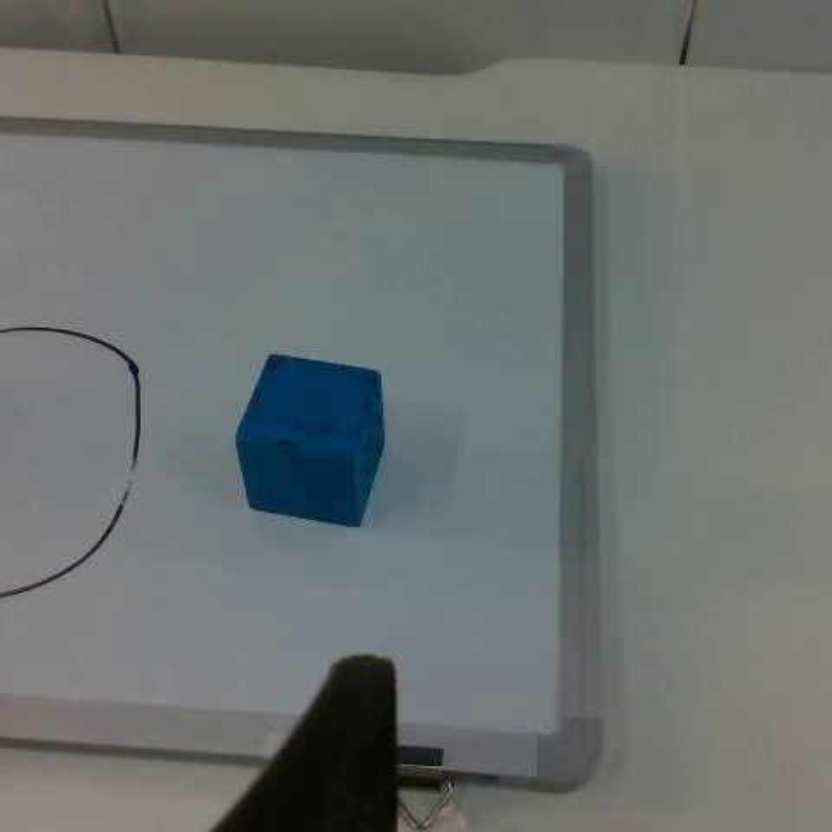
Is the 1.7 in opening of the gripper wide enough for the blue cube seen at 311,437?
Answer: no
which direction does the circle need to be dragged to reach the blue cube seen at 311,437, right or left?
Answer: right
